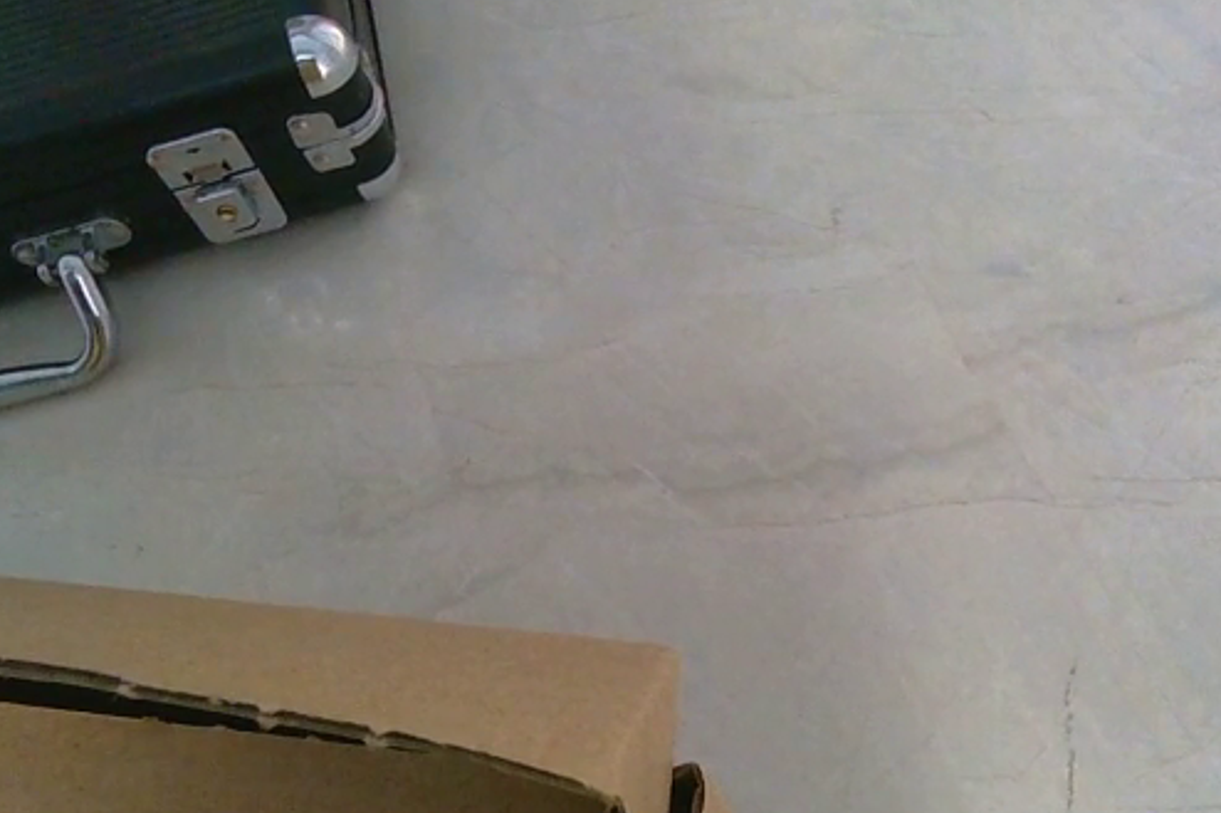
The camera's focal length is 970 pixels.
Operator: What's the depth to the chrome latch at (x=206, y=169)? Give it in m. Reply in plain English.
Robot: The chrome latch at (x=206, y=169) sits about 0.286 m away.
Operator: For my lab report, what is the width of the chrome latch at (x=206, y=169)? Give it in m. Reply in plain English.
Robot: Approximately 0.027 m.
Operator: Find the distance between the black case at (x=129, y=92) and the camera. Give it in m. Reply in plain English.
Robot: Roughly 0.269 m.
